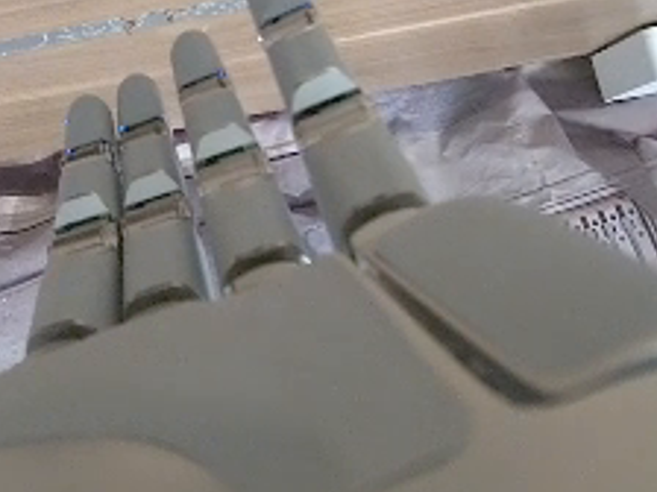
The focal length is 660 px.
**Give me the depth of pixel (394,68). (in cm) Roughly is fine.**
Its depth is about 59 centimetres.

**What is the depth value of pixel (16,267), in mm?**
About 541 millimetres.

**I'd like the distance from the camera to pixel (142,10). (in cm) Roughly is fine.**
I'd estimate 34 centimetres.

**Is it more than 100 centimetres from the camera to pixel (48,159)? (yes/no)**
no

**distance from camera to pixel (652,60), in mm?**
About 659 millimetres from the camera.

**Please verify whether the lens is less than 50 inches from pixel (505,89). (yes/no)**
yes

